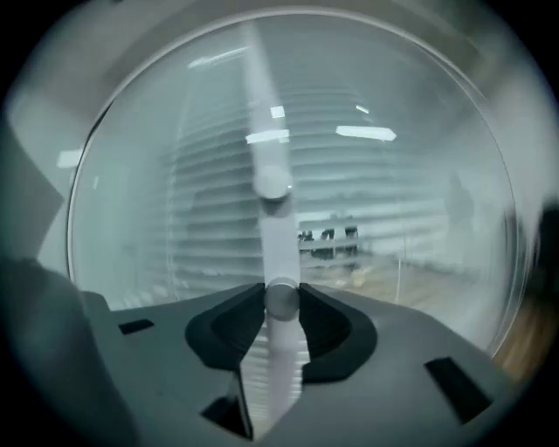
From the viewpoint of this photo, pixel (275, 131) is 12.6 cm away.
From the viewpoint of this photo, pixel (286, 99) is 18.3 cm away.
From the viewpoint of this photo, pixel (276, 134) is 12.5 cm away.
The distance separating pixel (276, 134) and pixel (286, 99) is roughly 13.7 cm.
